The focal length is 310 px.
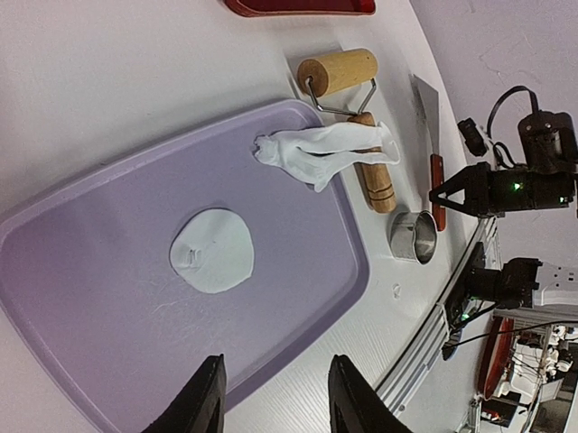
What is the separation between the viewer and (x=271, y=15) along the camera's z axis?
0.895 feet

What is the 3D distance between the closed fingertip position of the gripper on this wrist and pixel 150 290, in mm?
148

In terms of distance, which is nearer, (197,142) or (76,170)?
(76,170)

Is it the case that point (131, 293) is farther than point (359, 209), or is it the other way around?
point (359, 209)

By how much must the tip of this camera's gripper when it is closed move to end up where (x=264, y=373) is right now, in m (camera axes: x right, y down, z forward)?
(-0.016, 0.099, 0.164)

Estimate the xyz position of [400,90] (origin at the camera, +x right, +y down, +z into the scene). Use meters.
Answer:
(0.175, -0.177, 0.405)

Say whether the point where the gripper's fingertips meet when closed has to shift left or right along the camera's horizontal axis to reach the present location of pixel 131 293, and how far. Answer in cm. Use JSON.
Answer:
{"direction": "left", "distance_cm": 10.8}

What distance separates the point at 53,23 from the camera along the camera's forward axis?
15.7 centimetres

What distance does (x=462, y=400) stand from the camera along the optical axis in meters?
0.594

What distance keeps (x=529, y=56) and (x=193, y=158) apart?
1.905ft

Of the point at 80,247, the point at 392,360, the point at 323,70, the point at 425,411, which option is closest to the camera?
the point at 80,247

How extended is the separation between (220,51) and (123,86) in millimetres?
92

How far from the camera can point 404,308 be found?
1.327 feet

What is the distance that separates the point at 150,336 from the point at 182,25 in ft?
0.827

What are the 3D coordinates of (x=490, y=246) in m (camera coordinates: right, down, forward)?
(0.501, 0.086, 0.616)

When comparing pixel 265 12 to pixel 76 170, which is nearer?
pixel 76 170

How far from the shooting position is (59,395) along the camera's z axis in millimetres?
158

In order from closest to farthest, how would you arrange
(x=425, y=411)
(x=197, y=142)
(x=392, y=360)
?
(x=197, y=142)
(x=392, y=360)
(x=425, y=411)

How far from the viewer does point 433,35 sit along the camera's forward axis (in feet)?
1.583

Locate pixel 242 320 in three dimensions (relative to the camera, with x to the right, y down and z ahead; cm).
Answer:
(-3.3, 9.4, 25.0)

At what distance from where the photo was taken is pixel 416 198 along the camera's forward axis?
42.0cm

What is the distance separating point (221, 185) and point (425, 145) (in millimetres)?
352

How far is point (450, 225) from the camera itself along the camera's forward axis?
1.623ft

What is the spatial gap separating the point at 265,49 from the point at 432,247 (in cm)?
32.9

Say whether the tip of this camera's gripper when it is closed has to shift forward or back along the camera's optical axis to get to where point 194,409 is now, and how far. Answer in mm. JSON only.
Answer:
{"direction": "back", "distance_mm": 33}

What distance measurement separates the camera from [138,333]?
0.199m

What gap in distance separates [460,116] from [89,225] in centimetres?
64.5
